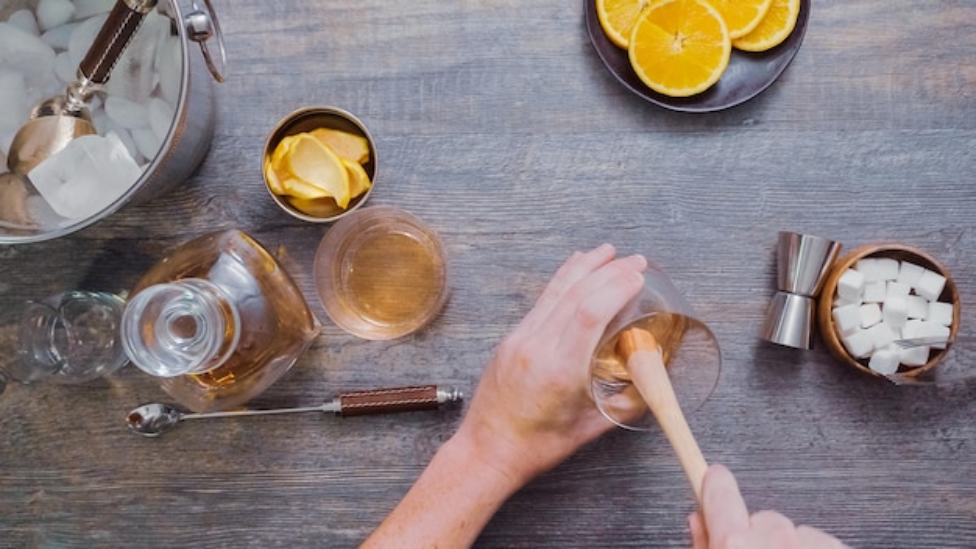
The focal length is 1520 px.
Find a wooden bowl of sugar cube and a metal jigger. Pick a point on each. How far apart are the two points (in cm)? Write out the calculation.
Wooden bowl of sugar cube: at (889, 311), depth ≈ 104.8 cm
Metal jigger: at (797, 287), depth ≈ 106.2 cm
Gap across the image ≈ 6.3 cm
Depth gap = 106.2 − 104.8 = 1.4 cm
Distance = √(gap across the image² + depth gap²) = √(6.3² + 1.4²) = 6.5 cm
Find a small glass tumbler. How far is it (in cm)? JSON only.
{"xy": [675, 351], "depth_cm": 98.5}
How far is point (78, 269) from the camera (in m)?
1.11
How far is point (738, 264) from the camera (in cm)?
109.0
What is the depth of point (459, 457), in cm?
104.2
